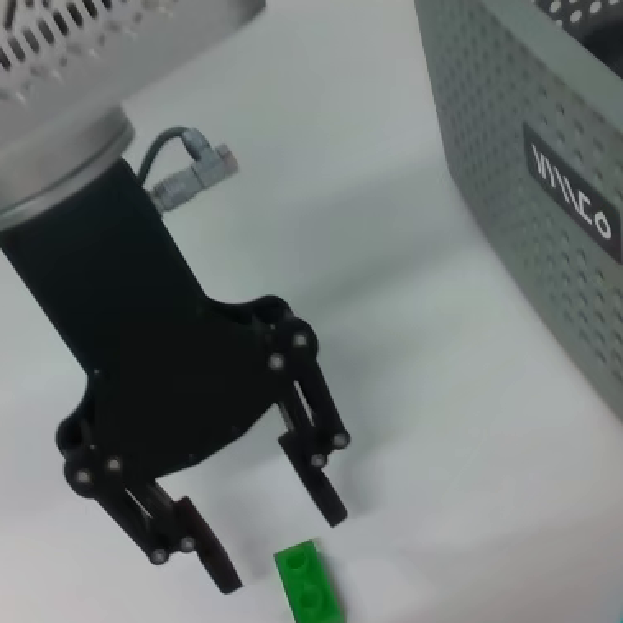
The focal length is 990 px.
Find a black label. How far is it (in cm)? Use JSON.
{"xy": [592, 212], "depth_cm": 29.7}
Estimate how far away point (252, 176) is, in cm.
52.2
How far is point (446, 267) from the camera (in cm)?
43.9
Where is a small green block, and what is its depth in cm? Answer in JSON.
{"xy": [318, 615], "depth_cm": 34.0}
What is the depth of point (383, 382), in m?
0.407
